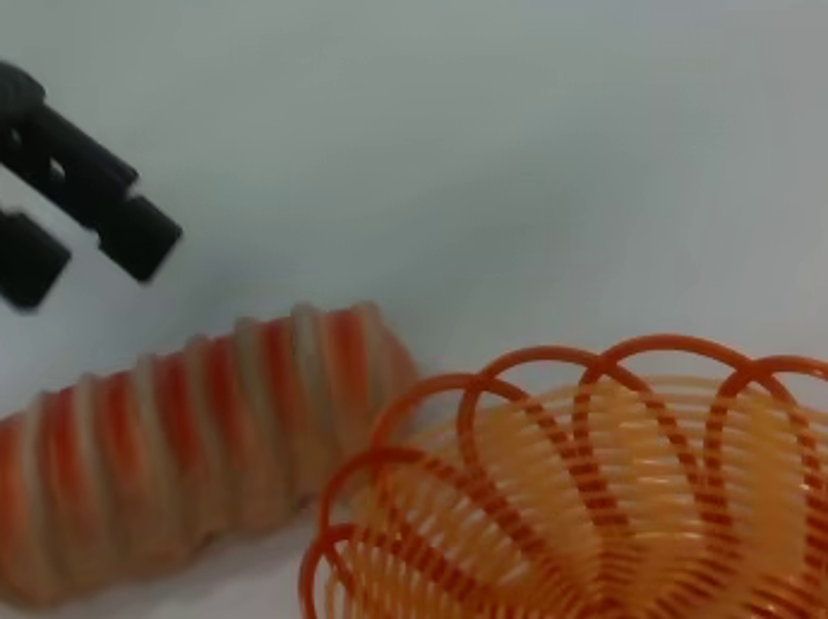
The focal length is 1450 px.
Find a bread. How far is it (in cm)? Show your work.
Pixel: (164, 473)
Endpoints: (138, 364), (203, 547)
Span in the image = √((203 − 138)² + (547 − 364)²) = 194 px
True span ≈ 5.4 cm
Distance from the camera = focal length × true span / span in the image = 1450 × 5.4 / 194 = 40.4 cm
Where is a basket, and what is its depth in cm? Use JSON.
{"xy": [670, 545], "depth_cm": 34.7}
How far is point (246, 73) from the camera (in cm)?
62.1
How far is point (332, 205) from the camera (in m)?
0.519
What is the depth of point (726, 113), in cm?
48.8
